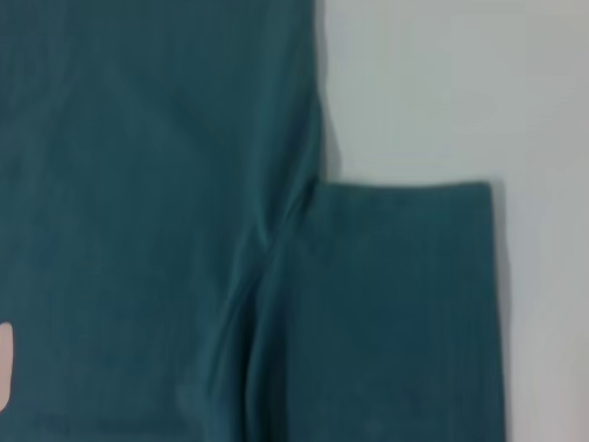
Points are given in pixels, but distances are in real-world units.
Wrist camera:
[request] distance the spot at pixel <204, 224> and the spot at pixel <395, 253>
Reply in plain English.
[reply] Estimated: 10.1 centimeters.
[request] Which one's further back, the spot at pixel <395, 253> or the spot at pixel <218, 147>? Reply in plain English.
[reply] That's the spot at pixel <218, 147>.
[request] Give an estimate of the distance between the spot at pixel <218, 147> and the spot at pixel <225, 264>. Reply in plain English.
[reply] Around 6.5 centimeters.
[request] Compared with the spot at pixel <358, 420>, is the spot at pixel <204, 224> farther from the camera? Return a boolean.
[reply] True
